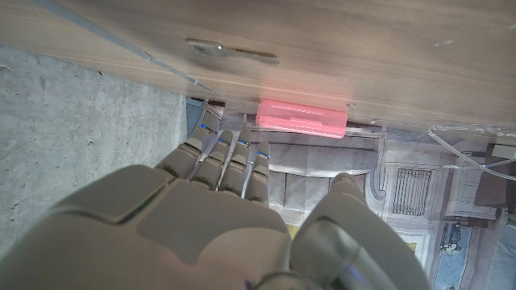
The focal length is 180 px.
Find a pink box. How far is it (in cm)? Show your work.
Pixel: (284, 116)
Endpoints: (257, 112), (345, 126)
Apparent size = √((345 − 257)² + (126 − 112)²) = 89 px
Physical size ≈ 20.8 cm
Depth = focal length × physical size / apparent size = 180 × 20.8 / 89 = 42.1 cm
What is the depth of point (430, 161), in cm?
79.3
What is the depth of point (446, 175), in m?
0.798
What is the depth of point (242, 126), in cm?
78.5
